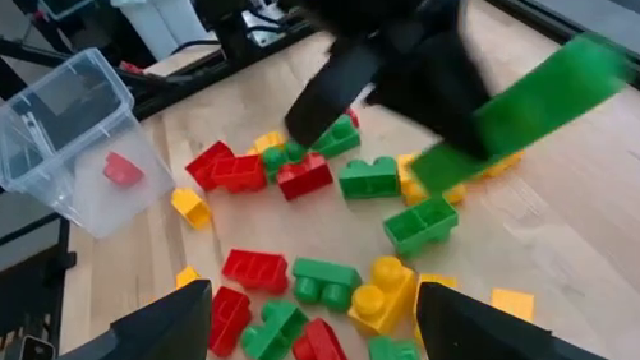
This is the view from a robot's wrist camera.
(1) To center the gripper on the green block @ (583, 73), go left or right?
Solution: right
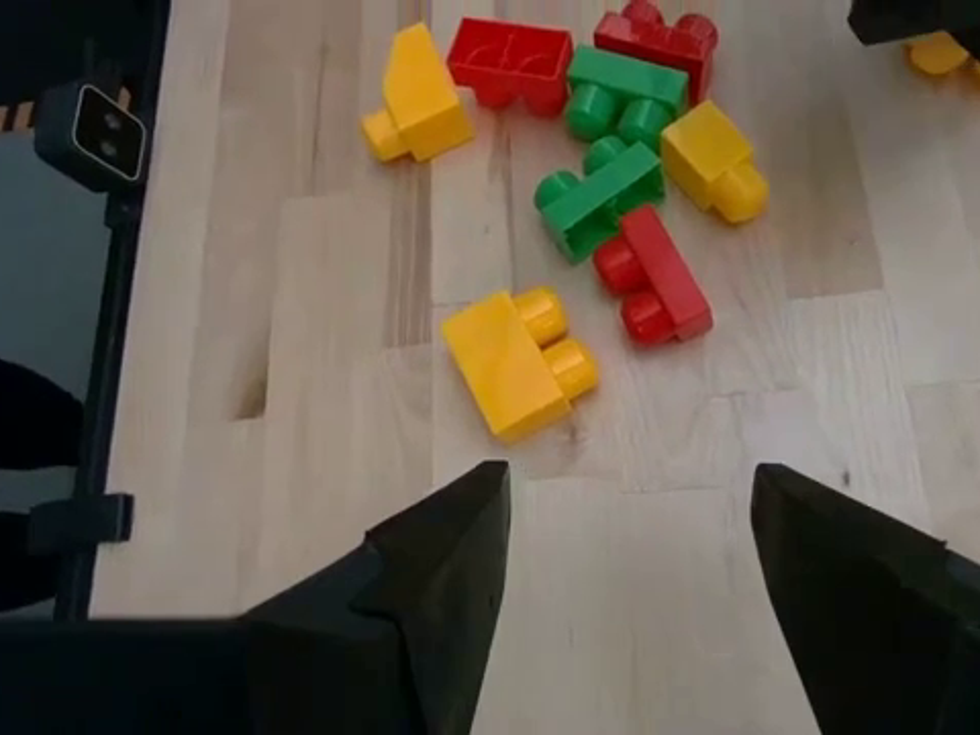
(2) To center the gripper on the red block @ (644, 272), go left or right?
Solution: right
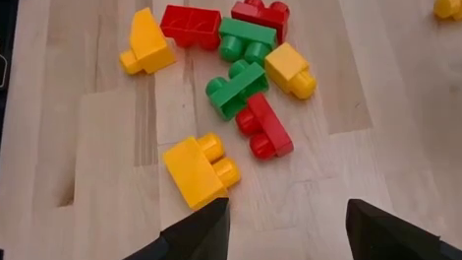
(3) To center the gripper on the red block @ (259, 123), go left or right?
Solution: left
